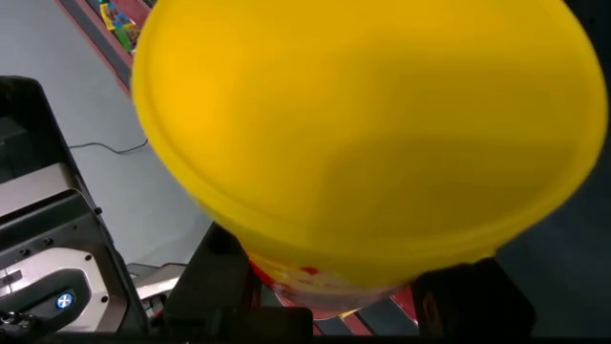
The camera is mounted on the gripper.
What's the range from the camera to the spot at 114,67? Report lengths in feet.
Roughly 5.1 feet.

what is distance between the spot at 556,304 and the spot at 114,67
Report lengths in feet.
Around 6.1 feet, point to point.

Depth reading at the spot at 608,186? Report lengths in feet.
About 1.0 feet.

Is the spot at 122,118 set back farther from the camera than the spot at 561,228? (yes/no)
yes

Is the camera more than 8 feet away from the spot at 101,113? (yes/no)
no

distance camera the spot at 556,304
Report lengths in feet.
That's 0.8 feet.

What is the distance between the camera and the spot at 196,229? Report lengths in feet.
It's 4.1 feet away.

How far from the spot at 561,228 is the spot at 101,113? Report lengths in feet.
About 5.7 feet, straight-line.

